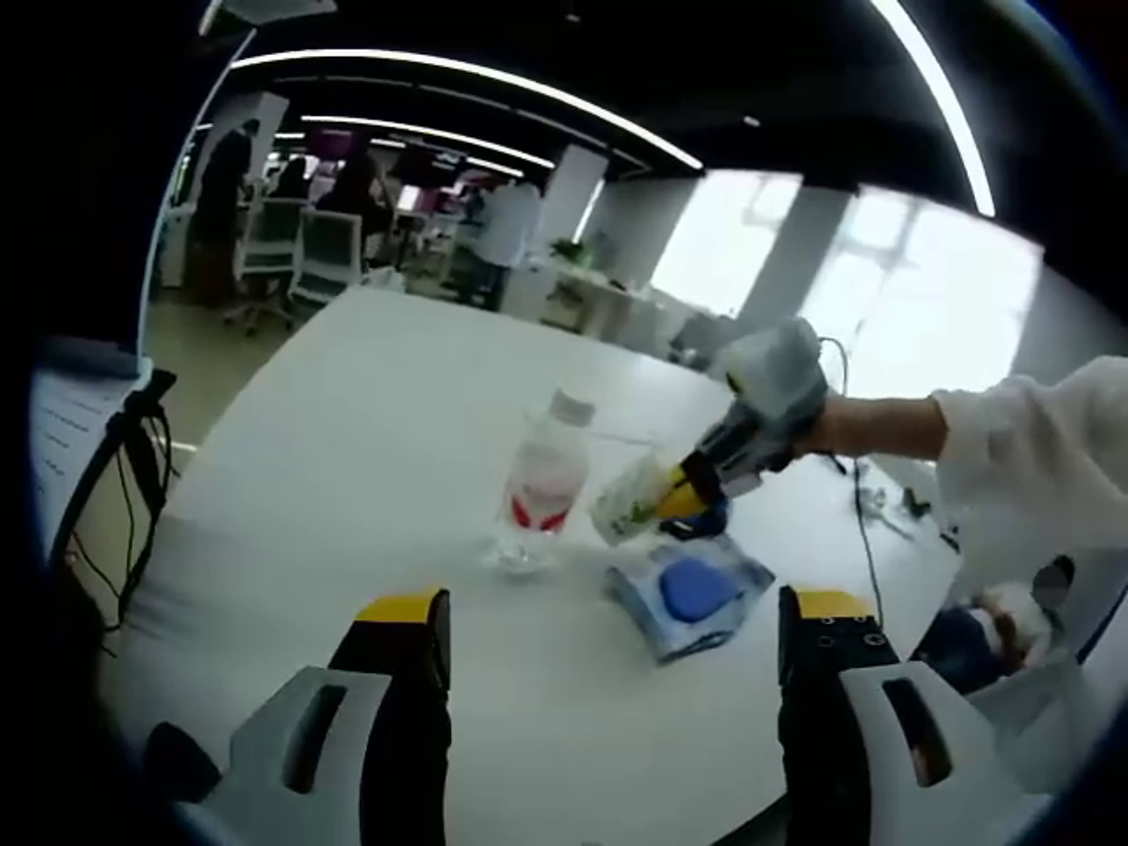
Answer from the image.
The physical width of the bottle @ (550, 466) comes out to 53 mm.
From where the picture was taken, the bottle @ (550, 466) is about 269 mm away.
